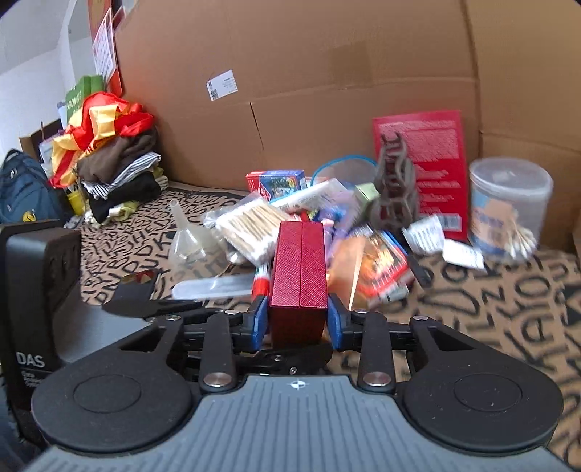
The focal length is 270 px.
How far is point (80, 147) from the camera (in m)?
0.611
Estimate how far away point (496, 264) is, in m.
0.219
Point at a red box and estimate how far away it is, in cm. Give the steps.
Location: (297, 304)
Opposite edges: (271, 284), (326, 284)
Apparent size = 326 − 271 = 55 px
Real size ≈ 2.7 cm
Distance from the camera = focal length × real size / apparent size = 270 × 2.7 / 55 = 13.3 cm
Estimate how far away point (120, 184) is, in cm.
57.4
